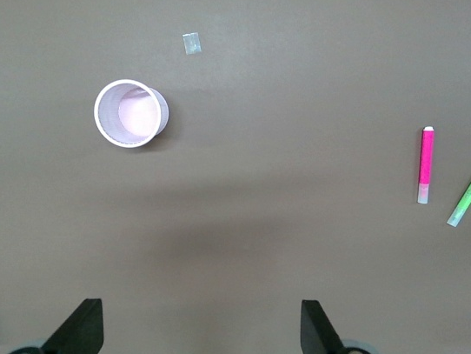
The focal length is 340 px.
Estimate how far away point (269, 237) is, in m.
0.596
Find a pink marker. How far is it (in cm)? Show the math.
Position in the image: (427, 165)
Opposite edges: (422, 204), (428, 126)
Span in pixels = √((428 - 422)² + (204 - 126)²) = 78 px
Physical span ≈ 13.4 cm
Depth = focal length × physical span / span in pixels = 340 × 13.4 / 78 = 58.4 cm
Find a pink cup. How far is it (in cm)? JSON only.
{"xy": [162, 110], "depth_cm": 47.8}
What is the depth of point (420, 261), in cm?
61.3
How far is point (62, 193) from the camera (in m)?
0.571
